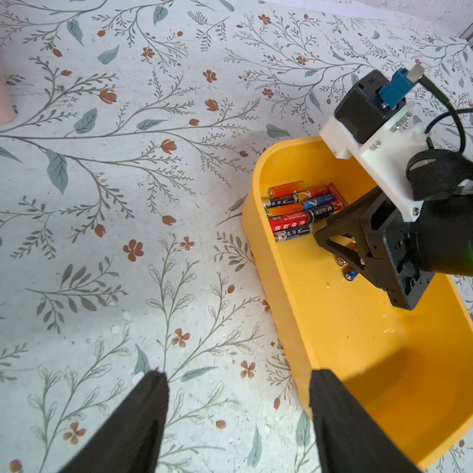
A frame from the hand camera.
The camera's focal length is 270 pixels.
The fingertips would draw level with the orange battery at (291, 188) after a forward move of 0.215 meters.
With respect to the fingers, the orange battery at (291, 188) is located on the right.
